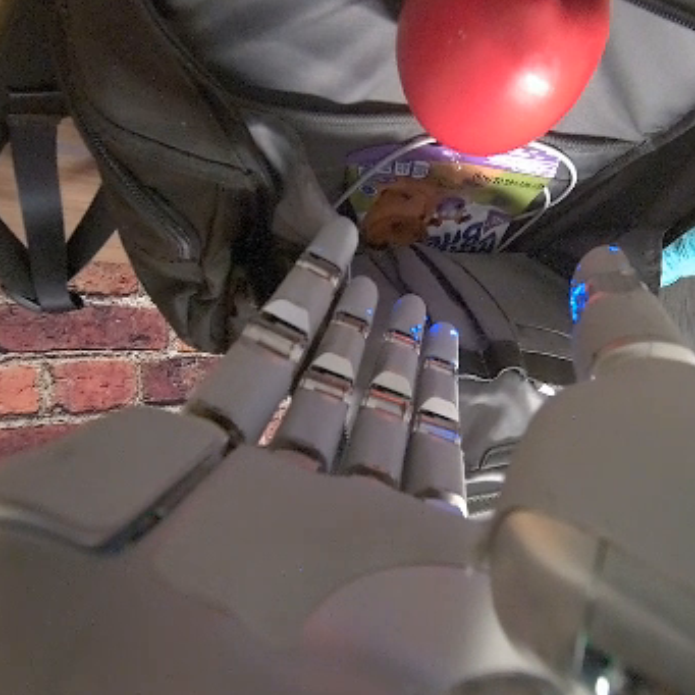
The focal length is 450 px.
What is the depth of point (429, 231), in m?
0.35
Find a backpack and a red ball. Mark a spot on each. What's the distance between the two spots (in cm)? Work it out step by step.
Backpack: at (661, 141), depth ~ 27.7 cm
Red ball: at (498, 47), depth ~ 16.1 cm
Offset in the image plane ~ 12.5 cm
Depth offset = 27.7 - 16.1 = 11.6 cm
Straight-line distance = sqrt(offset in the image plane**2 + depth offset**2) = sqrt(12.5**2 + 11.6**2) = 17.1 cm
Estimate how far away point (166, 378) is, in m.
0.61
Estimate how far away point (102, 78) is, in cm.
15.5
